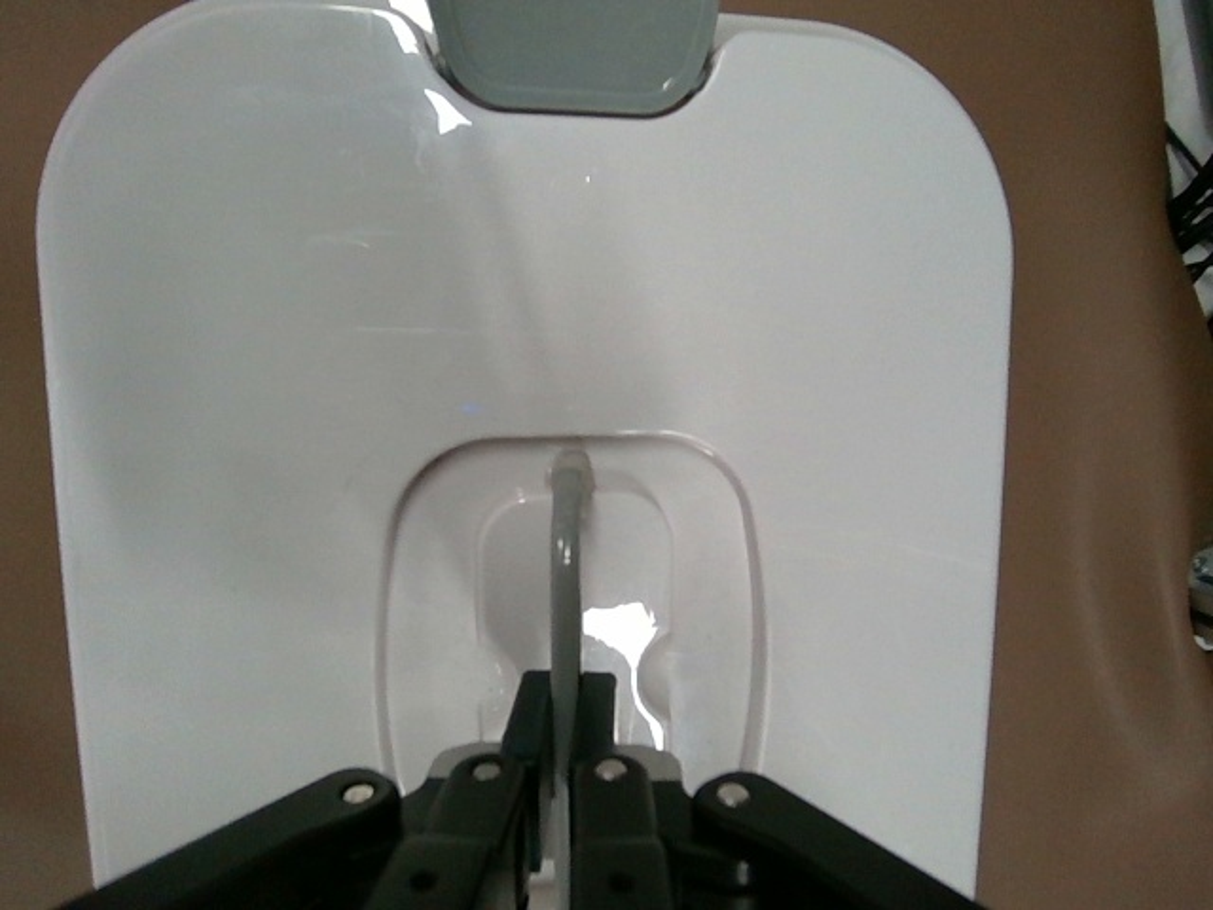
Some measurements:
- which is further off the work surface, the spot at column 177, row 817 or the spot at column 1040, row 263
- The one that's higher is the spot at column 177, row 817.
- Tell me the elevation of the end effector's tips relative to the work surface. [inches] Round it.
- The tool tip's height over the work surface is 14 inches.
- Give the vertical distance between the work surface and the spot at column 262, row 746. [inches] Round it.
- Measured up from the work surface, the spot at column 262, row 746 is at 13 inches.
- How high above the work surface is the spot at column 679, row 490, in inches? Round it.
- Relative to the work surface, the height of the spot at column 679, row 490 is 13 inches.
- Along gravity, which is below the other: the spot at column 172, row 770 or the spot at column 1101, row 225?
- Of the spot at column 172, row 770 and the spot at column 1101, row 225, the spot at column 1101, row 225 is lower.
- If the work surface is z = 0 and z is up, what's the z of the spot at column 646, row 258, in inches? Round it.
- Relative to the work surface, the height of the spot at column 646, row 258 is 13 inches.
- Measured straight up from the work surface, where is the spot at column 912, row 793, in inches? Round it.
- Relative to the work surface, the height of the spot at column 912, row 793 is 13 inches.
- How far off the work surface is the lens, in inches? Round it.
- The camera is 20 inches above the work surface.
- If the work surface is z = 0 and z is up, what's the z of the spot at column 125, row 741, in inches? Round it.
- The spot at column 125, row 741 is 13 inches above the work surface.
